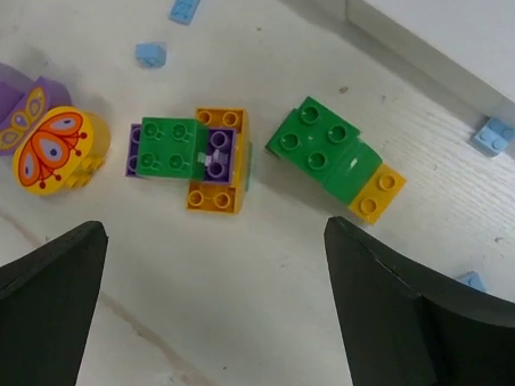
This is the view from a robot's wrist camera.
1. Left or right in the image: which way should the yellow brick near x=385, y=183 be moved to line up with the gripper?
left
2. what side of the green brick near x=173, y=144 is the gripper on, horizontally speaking, in this image?
right
3. Would the fingertips end up short of the green brick near x=173, y=144 if the gripper moved forward exactly 4 cm?
Yep
